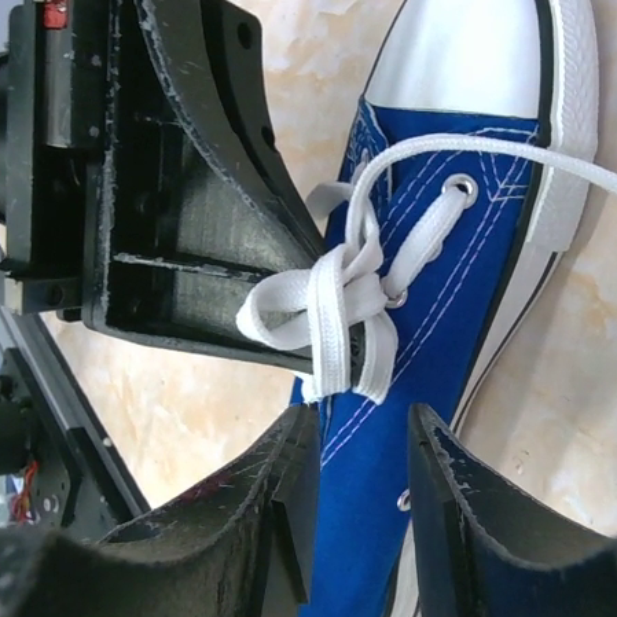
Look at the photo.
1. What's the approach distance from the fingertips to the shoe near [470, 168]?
About 5.9 centimetres
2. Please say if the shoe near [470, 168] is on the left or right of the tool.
Right
